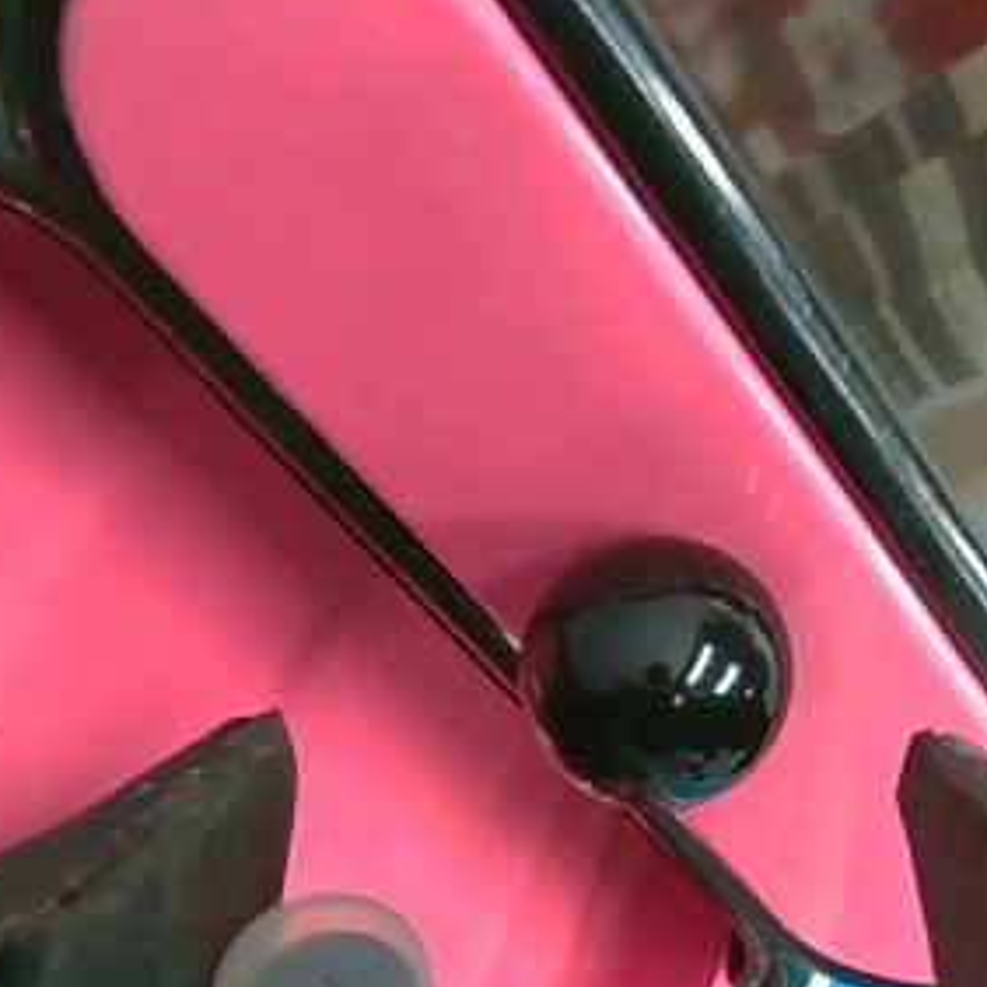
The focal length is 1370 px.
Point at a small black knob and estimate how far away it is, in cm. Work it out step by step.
Position in the image: (656, 666)
Edges: (523, 673), (789, 673)
Apparent span = 789 − 523 = 266 px
Actual span ≈ 2.9 cm
Distance from the camera = focal length × actual span ÷ apparent span = 1370 × 2.9 ÷ 266 = 14.9 cm
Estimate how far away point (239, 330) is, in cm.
14.9
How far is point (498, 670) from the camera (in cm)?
18.1
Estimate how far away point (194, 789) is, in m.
0.118
